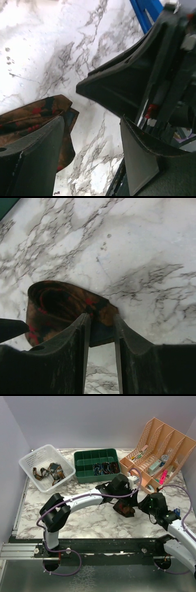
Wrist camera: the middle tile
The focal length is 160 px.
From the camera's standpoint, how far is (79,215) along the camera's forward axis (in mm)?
237

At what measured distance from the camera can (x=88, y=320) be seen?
13.7 centimetres

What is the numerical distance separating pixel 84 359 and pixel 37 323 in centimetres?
11.2

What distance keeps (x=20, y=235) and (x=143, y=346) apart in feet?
1.05

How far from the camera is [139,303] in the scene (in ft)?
0.67

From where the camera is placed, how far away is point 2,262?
34.9 centimetres

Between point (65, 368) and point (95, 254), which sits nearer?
point (65, 368)

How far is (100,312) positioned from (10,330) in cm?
11.3

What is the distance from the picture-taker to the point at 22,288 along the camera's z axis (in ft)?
1.06

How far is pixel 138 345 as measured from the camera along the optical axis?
2.91 inches

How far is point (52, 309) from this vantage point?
224mm

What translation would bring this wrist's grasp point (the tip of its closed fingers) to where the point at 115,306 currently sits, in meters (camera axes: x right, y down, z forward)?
(0.021, -0.006, 0.071)

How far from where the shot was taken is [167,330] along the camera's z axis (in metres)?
0.19

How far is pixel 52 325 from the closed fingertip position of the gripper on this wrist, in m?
0.08

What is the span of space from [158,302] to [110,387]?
5.93 inches

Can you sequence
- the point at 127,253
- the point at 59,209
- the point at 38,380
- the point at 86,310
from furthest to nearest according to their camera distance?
the point at 59,209 > the point at 86,310 > the point at 127,253 > the point at 38,380

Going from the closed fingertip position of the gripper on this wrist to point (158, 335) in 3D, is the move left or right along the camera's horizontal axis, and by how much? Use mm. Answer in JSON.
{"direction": "right", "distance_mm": 73}

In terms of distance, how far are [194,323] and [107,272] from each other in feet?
0.41

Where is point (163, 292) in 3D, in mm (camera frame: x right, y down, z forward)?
(78, -5, 186)

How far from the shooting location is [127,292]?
210 mm

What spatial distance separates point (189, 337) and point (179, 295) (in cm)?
4.9

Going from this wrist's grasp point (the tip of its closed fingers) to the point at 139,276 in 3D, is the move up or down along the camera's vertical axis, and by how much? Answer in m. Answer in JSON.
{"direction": "up", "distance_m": 0.045}

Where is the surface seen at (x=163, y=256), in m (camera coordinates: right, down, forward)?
(0.077, -0.046, 0.182)

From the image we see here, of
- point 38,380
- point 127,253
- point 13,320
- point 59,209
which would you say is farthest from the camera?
point 59,209

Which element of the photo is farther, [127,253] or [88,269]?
[88,269]

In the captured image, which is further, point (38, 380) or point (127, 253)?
point (127, 253)

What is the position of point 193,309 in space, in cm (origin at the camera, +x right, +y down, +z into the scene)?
(10.7, 1.5, 17.1)
